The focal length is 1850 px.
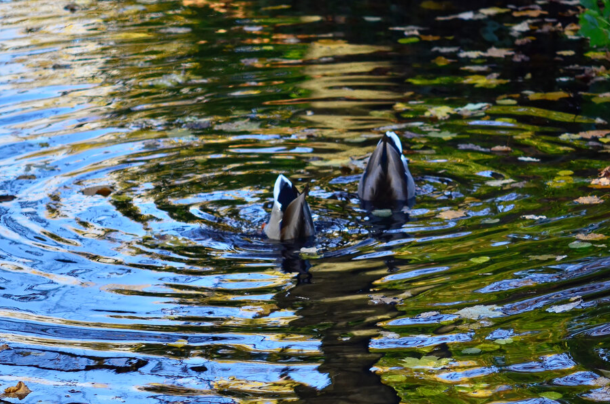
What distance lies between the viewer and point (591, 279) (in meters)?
11.6

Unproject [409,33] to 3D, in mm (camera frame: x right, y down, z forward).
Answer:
(1251, -2023, 22222)

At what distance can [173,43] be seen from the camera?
2256 centimetres

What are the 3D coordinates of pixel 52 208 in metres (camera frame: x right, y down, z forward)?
(-1.98, 0.05, 14.57)

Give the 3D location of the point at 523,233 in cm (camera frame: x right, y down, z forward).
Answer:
(155, 22, 1309)

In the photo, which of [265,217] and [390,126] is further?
[390,126]

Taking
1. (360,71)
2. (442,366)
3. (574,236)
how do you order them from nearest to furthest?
(442,366) < (574,236) < (360,71)

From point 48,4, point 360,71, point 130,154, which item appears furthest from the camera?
point 48,4

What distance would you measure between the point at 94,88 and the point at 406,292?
880 centimetres

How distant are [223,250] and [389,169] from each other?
154 centimetres

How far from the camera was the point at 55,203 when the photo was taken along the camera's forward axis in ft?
48.4

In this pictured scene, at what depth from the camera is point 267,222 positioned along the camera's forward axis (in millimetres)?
14095

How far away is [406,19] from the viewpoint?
23.4m

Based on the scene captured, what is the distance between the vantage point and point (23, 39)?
23645 mm

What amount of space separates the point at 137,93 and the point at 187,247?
639 centimetres

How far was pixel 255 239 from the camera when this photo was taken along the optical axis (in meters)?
13.9

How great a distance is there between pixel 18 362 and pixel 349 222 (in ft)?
13.9

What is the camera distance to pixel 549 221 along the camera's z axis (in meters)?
13.4

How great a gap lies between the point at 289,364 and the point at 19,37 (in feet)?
47.0

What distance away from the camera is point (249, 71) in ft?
67.4

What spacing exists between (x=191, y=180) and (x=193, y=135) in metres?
1.89

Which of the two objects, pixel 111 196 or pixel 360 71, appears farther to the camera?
pixel 360 71
